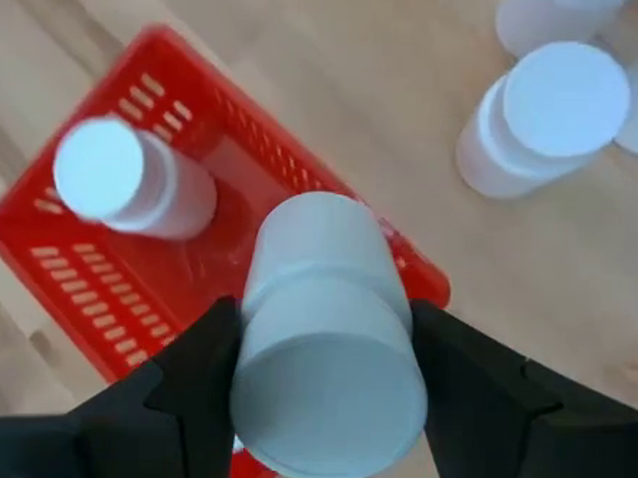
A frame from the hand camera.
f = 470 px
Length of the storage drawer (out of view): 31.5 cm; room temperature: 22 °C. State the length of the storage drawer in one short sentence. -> The storage drawer is 31.5 cm long.
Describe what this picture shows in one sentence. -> A black gripper holds a white bottle over a red plastic basket with another white bottle inside, while more white bottles stand on the wood-look surface to the right.
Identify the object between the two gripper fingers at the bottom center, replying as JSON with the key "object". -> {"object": "white bottle"}
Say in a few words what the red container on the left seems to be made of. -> Molded plastic
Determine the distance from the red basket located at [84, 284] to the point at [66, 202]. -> That's roughly 5 centimetres.
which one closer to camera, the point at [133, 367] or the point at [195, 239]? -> Should be the point at [133, 367].
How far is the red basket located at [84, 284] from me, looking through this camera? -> It's about 19 centimetres away.
